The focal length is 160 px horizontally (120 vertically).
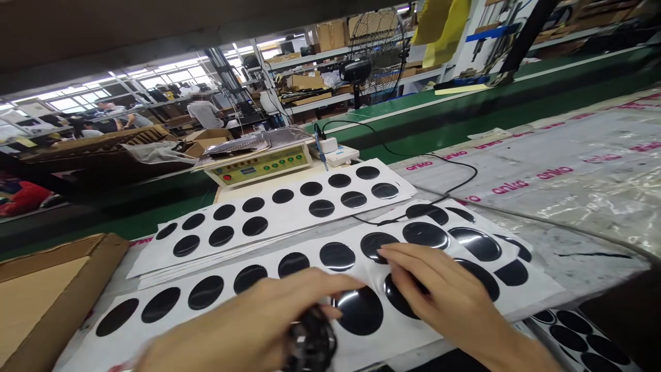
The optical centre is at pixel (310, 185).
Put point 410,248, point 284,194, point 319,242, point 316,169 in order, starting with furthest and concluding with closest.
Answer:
1. point 316,169
2. point 284,194
3. point 319,242
4. point 410,248

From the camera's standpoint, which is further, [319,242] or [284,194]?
[284,194]

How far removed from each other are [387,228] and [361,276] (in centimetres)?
10.0

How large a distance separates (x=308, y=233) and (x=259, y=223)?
9.6cm

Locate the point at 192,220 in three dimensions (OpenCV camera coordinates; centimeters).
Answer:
(-26.0, 10.3, 35.5)

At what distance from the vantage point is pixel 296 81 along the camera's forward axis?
1632 millimetres

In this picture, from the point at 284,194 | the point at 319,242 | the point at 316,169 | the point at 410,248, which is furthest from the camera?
the point at 316,169

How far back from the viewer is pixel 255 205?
0.346 metres

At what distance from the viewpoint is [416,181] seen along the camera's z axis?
0.341 metres

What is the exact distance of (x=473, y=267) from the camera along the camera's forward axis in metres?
0.193

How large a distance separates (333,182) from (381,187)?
97 millimetres

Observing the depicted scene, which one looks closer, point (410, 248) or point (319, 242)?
point (410, 248)

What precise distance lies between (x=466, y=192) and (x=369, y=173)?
0.176m

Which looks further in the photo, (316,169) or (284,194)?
(316,169)

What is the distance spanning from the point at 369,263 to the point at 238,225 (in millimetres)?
243

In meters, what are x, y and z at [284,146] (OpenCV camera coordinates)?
(-0.065, -0.126, 0.394)

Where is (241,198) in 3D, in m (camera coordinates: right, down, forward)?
(-0.165, 0.041, 0.382)

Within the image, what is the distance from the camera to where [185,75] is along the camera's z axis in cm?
554.5

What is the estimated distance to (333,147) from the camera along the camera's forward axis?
44.4cm

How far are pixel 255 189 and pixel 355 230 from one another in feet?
0.870

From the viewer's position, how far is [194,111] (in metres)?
2.606

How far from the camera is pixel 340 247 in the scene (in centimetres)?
23.8

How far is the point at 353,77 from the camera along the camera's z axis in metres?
1.058
